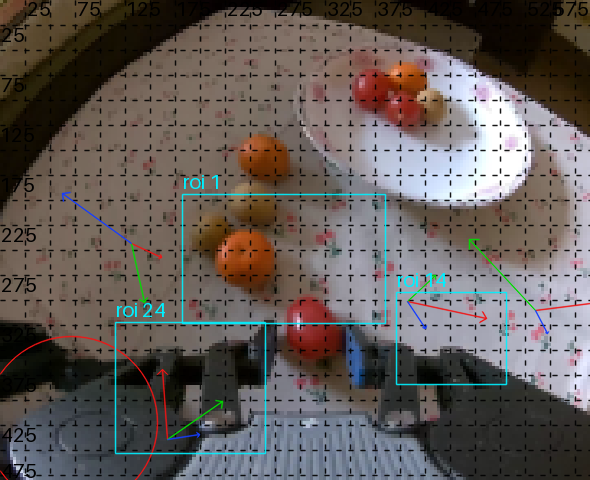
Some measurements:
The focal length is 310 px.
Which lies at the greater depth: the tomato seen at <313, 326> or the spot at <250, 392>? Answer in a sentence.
It would be the spot at <250, 392>.
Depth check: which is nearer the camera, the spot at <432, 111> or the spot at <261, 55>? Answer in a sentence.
The spot at <432, 111> is in front.
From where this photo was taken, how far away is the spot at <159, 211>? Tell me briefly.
Approximately 21.5 cm.
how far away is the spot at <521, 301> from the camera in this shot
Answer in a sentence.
I'd say 16.2 cm.
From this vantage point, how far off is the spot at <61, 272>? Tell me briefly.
About 20.1 cm.
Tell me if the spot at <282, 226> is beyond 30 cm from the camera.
No.
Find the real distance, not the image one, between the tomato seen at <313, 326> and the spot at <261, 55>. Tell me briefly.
Estimated: 29.4 cm.
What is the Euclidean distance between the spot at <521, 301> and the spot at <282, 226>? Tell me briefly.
About 17.3 cm, straight-line.
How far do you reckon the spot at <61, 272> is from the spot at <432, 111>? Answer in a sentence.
That's roughly 32.8 cm.
